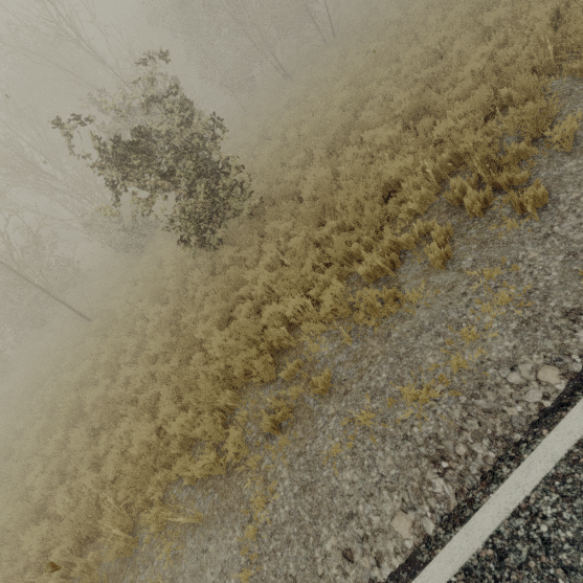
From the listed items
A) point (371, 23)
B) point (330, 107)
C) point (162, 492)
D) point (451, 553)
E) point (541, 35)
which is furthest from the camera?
point (371, 23)

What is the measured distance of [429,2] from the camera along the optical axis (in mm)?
12419

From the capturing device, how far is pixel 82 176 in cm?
1527

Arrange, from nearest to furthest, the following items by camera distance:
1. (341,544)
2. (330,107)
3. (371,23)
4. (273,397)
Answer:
(341,544) → (273,397) → (330,107) → (371,23)

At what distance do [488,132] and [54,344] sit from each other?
1814 cm

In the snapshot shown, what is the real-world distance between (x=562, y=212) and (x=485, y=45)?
5.46 m

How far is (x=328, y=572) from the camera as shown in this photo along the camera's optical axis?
3359 millimetres

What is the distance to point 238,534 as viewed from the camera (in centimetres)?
419

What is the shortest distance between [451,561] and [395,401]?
60.9 inches

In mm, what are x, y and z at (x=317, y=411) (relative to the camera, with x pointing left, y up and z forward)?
(-350, -1662, 4624)

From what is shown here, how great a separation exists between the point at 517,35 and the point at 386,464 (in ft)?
29.4

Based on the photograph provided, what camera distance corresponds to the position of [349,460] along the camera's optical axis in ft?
12.9

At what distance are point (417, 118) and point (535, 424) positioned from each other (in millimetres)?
7166

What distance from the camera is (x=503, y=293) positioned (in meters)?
3.98

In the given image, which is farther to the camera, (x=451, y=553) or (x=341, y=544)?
(x=341, y=544)

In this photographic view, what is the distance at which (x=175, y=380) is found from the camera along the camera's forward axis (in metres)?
6.63

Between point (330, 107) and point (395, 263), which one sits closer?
point (395, 263)

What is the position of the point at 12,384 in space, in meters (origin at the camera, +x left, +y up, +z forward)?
(13.81, -4.61, 16.03)

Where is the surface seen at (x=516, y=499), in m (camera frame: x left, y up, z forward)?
(-1.81, -1.68, 2.76)

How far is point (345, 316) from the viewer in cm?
539

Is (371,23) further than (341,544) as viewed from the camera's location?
Yes

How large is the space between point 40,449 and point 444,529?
10529 millimetres

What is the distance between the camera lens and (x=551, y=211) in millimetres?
4394
